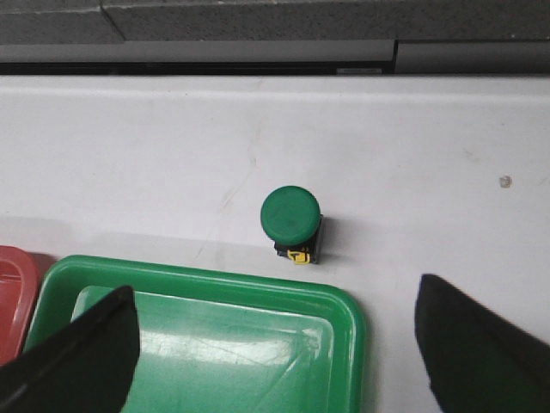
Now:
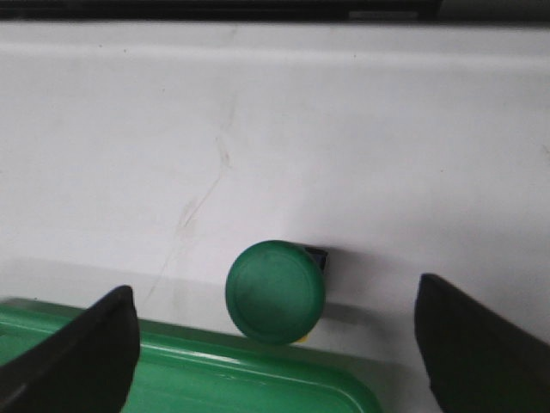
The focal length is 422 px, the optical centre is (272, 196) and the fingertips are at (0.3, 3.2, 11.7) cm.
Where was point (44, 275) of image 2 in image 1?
[123, 243]
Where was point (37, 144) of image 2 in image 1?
[121, 155]
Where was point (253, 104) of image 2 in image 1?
[273, 127]
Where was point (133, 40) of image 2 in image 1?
[192, 87]
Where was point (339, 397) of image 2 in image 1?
[332, 302]
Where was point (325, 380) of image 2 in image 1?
[322, 290]
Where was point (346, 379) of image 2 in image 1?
[337, 289]
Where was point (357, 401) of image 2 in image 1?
[345, 302]
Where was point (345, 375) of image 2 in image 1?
[336, 288]
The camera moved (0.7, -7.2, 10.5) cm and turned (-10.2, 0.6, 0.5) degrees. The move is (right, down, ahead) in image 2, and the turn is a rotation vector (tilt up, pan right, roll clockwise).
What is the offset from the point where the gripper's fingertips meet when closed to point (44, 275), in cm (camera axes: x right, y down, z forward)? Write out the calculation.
Same point in image 1: (123, 243)
Lens distortion: small
Corrected for the turn = (123, 243) rotated by (10.2, -0.6, -0.5) degrees = (119, 169)
Disparity in y = 169 - 275 = -106 px
Pixels from centre = 169 - 196 = -27 px
Depth = (focal length × move down - pixels from centre × move ahead) / disparity = (422 × (-7.2) - (-27) × 10.5) / (-106) = (-3038.4 - (-283.5)) / (-106) = -2754.9 / (-106) = 26.0 cm
Right of the camera ≈ -13.9 cm
Down from the camera ≈ 4.8 cm
Offset = (right, down, depth) - fingertips = (-13.9, 4.8, 26.0) - (0.3, 3.2, 11.7) = (-14.2, 1.6, 14.3) cm
Between the fingers? no
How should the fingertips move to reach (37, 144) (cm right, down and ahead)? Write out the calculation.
Same point in image 1: (121, 155)
Lens distortion: small
Corrected for the turn = (121, 155) rotated by (10.2, -0.6, -0.5) degrees = (110, 78)
Disparity in x = 110 - 37 = 73 px
Pixels from centre = 110 - 272 = -162 px
Depth = (focal length × move right - pixels from centre × move ahead) / disparity = (422 × 0.7 - (-162) × 10.5) / 73 = (295.4 - (-1701)) / 73 = 1996.4 / 73 = 27.3 cm
Right of the camera ≈ -15.0 cm
Down from the camera ≈ -3.3 cm
Offset = (right, down, depth) - fingertips = (-15.0, -3.3, 27.3) - (0.3, 3.2, 11.7) = (-15.3, -6.5, 15.6) cm
Between the fingers? no
